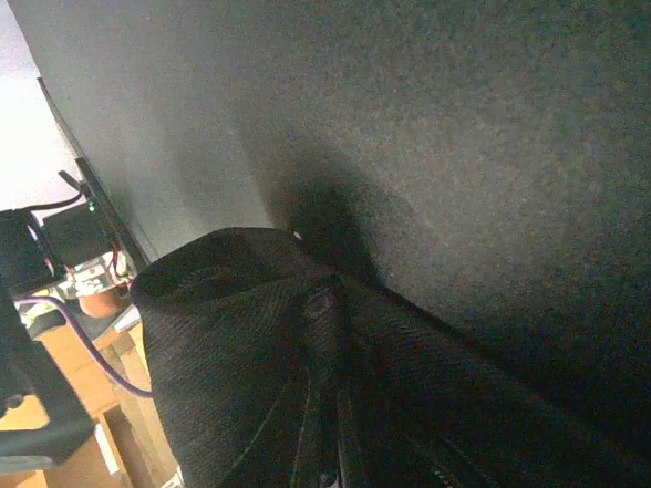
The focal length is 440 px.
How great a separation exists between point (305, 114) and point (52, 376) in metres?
0.14

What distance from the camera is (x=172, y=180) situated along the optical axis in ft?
0.59

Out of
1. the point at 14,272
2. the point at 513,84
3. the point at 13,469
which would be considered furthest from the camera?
the point at 14,272

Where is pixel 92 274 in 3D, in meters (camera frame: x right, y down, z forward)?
(-0.275, 0.037, 0.504)

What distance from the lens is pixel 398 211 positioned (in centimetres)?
6.8

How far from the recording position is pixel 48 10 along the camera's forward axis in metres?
0.27

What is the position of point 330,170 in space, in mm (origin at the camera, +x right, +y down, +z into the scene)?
(1, -13, 78)

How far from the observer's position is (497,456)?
68 millimetres

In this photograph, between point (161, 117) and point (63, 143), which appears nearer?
point (161, 117)

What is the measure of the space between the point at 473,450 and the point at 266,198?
69mm

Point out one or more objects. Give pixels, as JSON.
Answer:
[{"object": "dark tie", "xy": [234, 350]}]

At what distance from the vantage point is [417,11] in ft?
0.16

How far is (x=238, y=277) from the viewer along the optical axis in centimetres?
9.6

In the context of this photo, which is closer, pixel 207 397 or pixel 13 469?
pixel 207 397

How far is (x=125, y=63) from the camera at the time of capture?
0.16 m

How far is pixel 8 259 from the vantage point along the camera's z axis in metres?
0.42

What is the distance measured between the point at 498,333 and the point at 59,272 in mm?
496

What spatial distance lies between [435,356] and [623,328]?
31 mm
